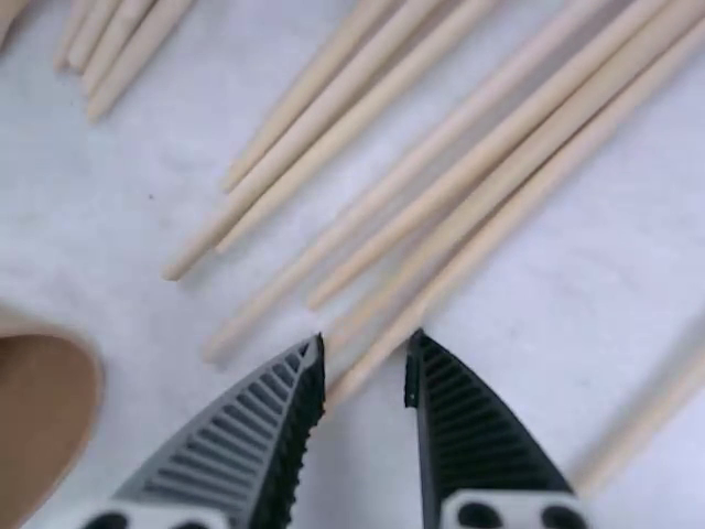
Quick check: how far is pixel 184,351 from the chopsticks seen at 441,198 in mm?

95 mm

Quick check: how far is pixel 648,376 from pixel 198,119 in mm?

137 mm

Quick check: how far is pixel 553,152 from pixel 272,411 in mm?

87 mm

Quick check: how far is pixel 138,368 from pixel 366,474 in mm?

84 mm

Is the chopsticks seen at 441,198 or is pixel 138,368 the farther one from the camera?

pixel 138,368

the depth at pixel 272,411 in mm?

100 mm

